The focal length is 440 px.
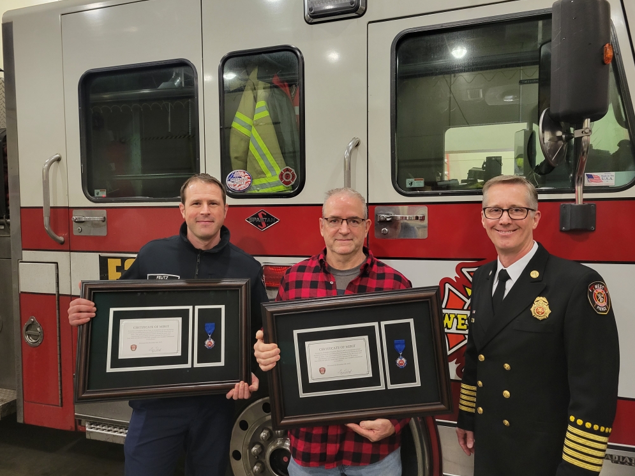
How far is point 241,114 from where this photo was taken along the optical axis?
8.18 feet

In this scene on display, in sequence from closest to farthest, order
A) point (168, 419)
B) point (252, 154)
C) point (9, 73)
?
point (168, 419) < point (252, 154) < point (9, 73)

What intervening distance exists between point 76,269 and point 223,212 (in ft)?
4.44

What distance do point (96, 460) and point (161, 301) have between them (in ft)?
7.91

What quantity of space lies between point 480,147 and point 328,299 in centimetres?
111

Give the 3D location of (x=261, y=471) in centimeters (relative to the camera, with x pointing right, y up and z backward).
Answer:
(-31, -132, -250)

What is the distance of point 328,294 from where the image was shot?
1819 millimetres

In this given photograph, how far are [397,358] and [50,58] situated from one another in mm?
2822

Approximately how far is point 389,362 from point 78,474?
9.62ft

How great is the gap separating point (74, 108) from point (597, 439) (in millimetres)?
3159

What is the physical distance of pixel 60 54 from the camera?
2.82 meters

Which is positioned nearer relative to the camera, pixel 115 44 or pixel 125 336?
pixel 125 336

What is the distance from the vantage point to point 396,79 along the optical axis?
221cm

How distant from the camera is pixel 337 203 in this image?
1.83 metres

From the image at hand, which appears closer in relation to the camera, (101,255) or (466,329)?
(466,329)

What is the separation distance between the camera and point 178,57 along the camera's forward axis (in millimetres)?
2566

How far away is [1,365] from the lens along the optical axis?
336cm

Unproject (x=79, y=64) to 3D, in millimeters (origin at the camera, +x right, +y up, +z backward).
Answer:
(-1495, 1092, -2786)

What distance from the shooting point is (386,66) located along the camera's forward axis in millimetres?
2208

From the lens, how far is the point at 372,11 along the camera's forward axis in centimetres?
222

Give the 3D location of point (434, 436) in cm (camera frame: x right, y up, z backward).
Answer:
(57, -97, -217)

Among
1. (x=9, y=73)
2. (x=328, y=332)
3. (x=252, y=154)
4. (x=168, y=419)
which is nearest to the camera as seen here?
(x=328, y=332)

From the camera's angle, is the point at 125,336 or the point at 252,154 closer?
the point at 125,336
